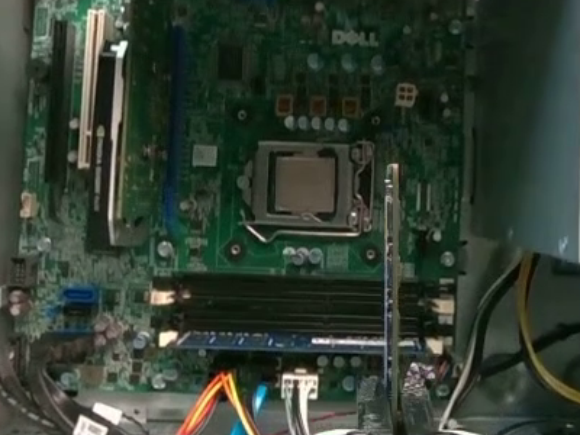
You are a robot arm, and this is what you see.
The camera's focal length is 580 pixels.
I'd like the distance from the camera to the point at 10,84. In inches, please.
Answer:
13 inches.
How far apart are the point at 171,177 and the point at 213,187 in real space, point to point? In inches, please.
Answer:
1 inch.
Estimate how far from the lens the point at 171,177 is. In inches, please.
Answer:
13 inches.
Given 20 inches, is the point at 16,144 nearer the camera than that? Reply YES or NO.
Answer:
YES.
